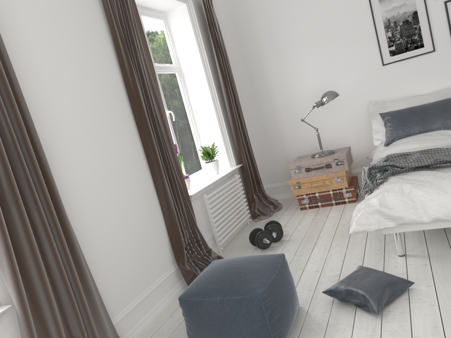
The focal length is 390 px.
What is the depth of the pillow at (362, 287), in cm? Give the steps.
Edge pixels: (322, 292), (413, 282)
Physical span ≈ 55.4 cm
Span in pixels = √((413 - 322)² + (292 - 282)²) = 92 px
Depth = focal length × physical span / span in pixels = 390 × 55.4 / 92 = 234.8 cm
